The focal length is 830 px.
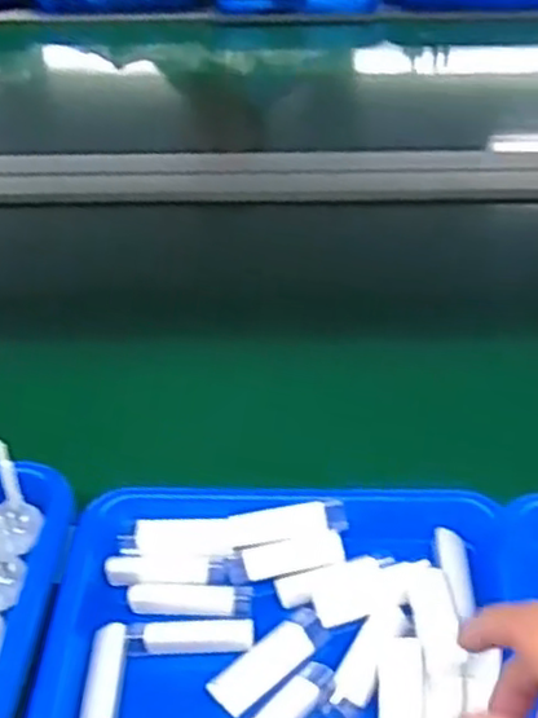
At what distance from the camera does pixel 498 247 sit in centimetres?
200.8

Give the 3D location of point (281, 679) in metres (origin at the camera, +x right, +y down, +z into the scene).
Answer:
(0.006, 0.164, 0.414)

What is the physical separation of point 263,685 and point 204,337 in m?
1.645

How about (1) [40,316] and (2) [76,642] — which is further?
(1) [40,316]

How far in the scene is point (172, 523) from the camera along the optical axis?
48.1cm

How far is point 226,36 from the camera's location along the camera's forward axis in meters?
1.281

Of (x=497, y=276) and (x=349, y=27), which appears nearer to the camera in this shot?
(x=349, y=27)

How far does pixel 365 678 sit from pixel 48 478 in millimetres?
214

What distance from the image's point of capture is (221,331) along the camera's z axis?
2028mm

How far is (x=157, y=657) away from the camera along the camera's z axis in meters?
0.426

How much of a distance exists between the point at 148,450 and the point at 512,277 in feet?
3.207

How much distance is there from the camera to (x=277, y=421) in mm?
2105

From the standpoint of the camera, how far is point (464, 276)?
2037mm

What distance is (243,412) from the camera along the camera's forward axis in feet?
6.873

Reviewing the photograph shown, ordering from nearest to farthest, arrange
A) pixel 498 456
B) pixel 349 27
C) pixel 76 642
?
pixel 76 642 → pixel 349 27 → pixel 498 456

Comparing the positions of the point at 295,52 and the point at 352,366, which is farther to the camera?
the point at 352,366

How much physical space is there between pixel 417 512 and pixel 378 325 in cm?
157.3

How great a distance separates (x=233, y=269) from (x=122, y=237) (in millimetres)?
264

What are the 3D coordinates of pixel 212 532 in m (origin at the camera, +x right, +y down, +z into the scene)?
(-0.033, 0.101, 0.479)

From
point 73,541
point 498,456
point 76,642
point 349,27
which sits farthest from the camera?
point 498,456

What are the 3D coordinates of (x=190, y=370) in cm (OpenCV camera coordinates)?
(-19.2, 3.0, 205.0)

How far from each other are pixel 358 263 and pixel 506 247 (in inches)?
13.81

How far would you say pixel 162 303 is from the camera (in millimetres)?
1998
